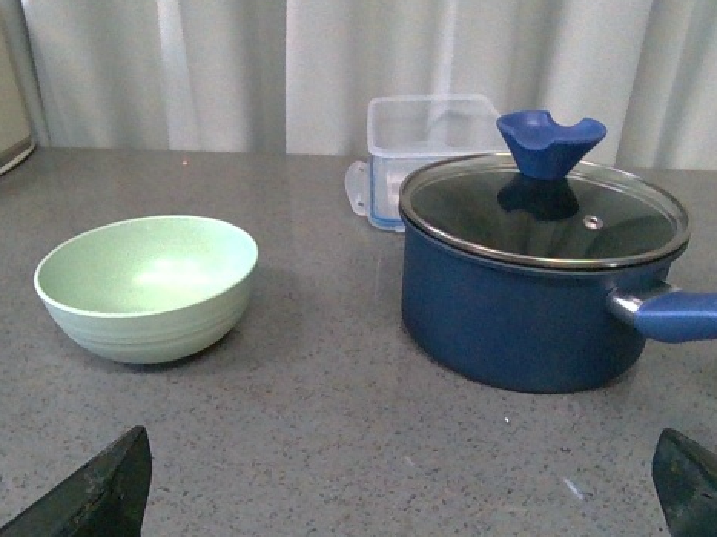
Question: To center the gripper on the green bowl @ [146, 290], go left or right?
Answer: left

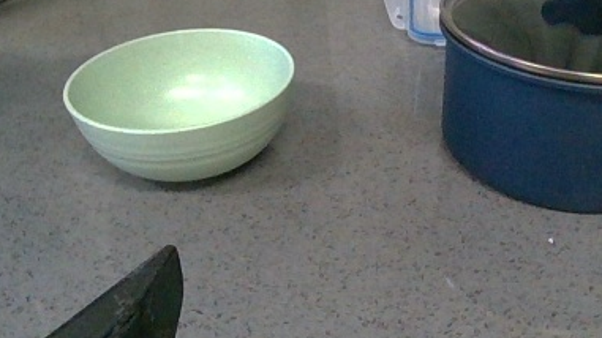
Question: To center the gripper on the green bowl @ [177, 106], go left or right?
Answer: left

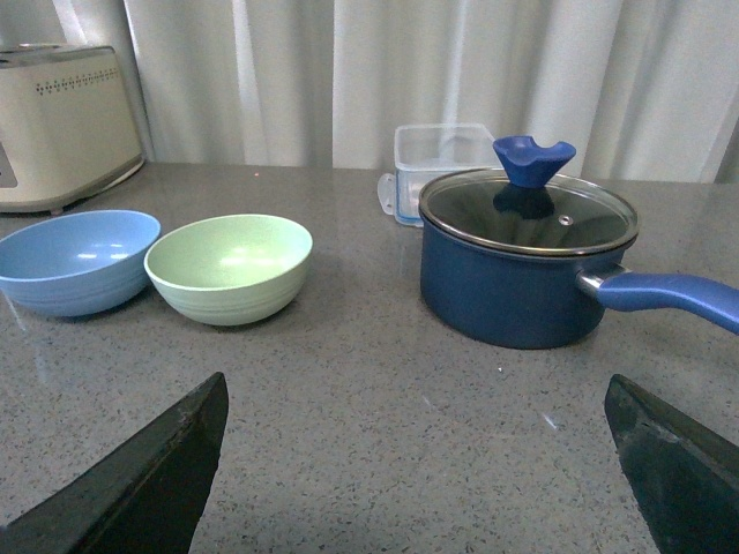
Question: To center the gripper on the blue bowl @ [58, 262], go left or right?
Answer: left

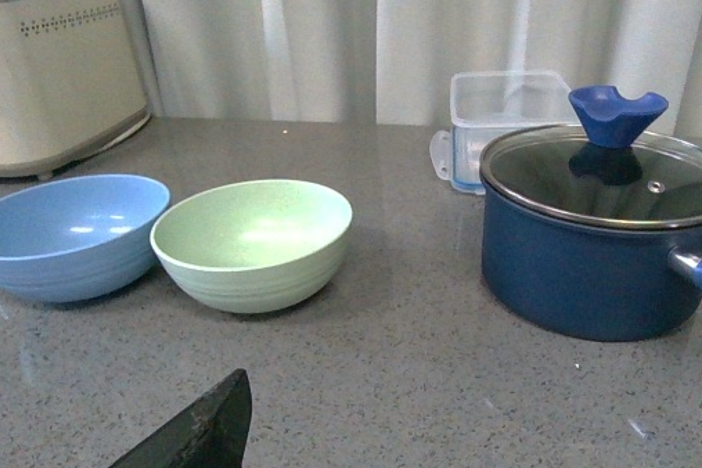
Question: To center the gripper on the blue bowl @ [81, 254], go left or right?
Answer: left

